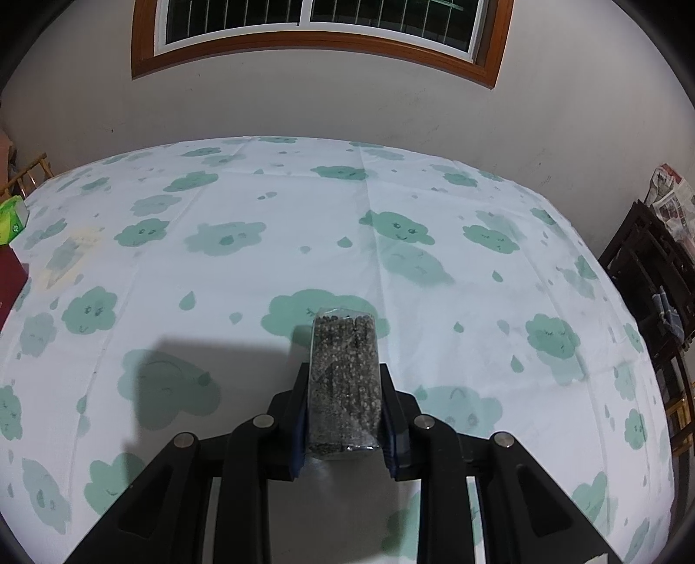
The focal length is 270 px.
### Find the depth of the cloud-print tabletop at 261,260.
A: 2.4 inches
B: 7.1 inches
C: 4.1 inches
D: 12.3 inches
B

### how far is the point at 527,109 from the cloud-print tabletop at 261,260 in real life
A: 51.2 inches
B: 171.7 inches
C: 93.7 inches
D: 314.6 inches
A

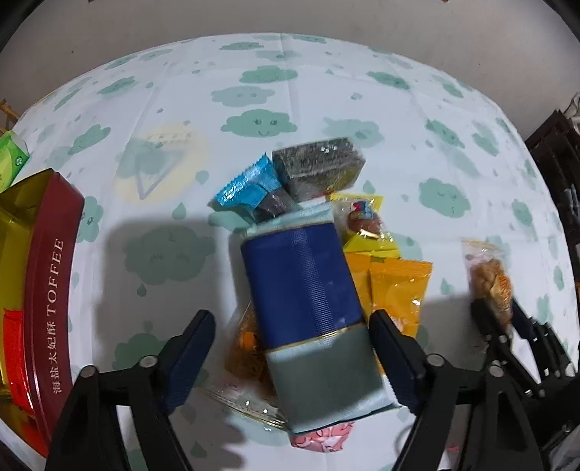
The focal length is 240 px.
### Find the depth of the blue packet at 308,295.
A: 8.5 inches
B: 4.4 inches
B

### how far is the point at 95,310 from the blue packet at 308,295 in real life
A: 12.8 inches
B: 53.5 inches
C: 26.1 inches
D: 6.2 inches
D

